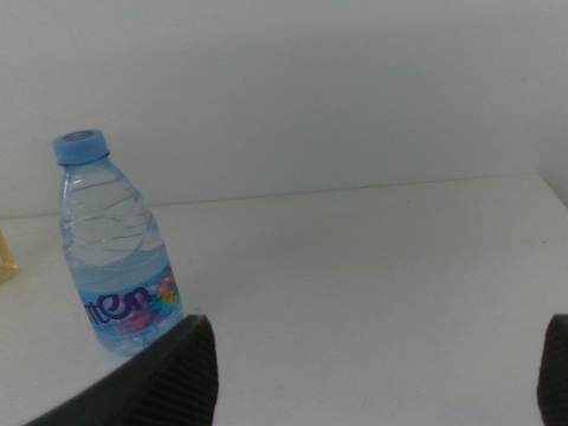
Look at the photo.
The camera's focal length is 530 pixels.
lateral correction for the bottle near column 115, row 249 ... left
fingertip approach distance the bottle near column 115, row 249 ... 23.2 centimetres
